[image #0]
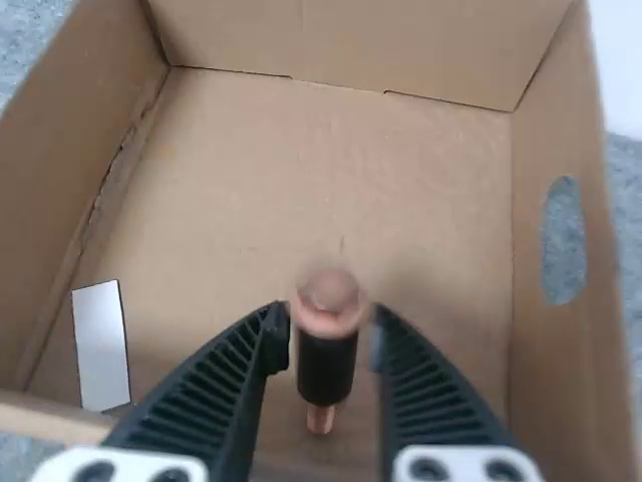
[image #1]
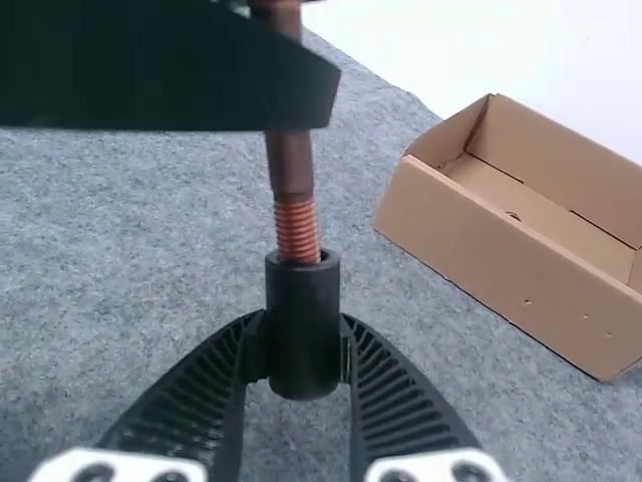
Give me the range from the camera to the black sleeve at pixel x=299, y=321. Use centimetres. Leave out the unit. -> 11.7
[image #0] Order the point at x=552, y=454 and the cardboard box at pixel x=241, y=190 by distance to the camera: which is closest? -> point at x=552, y=454
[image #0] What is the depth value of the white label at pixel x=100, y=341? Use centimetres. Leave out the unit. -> 17.9
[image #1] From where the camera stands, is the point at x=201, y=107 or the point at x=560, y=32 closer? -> point at x=201, y=107
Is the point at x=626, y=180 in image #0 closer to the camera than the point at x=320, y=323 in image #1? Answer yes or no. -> no
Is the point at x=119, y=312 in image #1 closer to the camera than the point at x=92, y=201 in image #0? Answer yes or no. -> no
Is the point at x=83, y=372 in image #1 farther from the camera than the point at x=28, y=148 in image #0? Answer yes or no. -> yes
